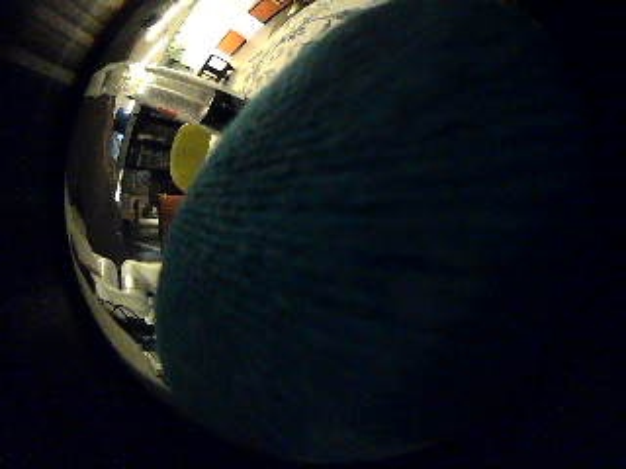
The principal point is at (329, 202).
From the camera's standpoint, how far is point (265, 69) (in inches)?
6.03

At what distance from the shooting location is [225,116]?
10.0 centimetres

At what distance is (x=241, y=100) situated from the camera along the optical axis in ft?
0.351

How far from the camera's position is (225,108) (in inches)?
3.83

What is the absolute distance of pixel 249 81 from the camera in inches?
6.82
